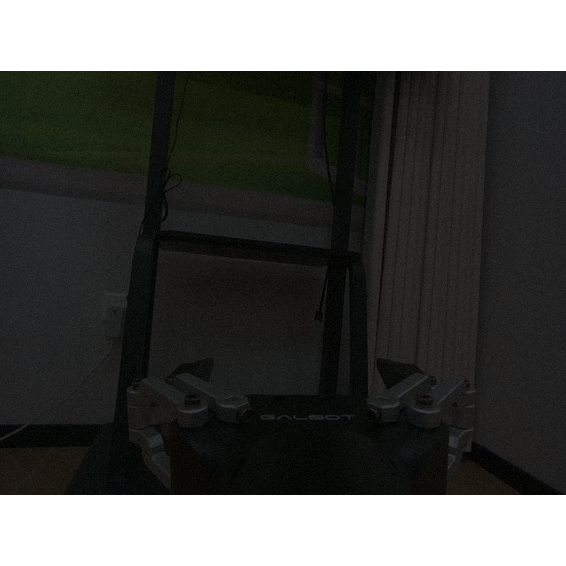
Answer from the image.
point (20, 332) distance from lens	931 millimetres
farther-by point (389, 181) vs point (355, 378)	193 millimetres
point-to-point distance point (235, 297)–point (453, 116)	864 millimetres
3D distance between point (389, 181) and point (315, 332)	516 millimetres
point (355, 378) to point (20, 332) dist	893 millimetres
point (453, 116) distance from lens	1044 millimetres
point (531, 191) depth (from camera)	956 millimetres
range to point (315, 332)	1115 millimetres
